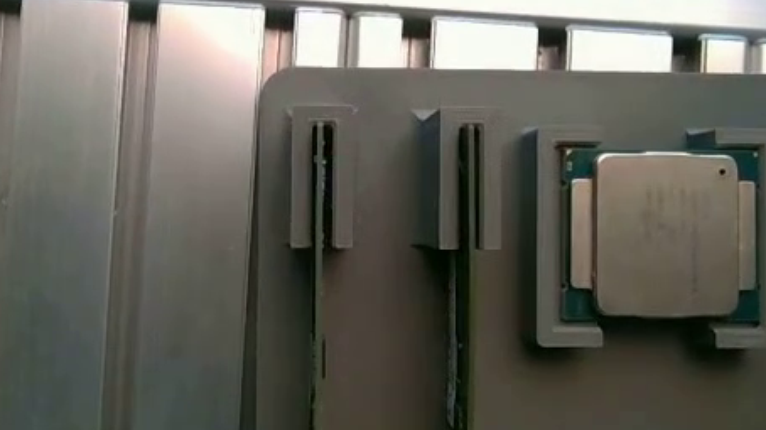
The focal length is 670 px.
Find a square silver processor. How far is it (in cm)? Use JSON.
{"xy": [663, 263], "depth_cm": 17.0}
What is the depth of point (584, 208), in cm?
17.2
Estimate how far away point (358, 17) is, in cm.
19.4
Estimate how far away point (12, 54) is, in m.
0.195
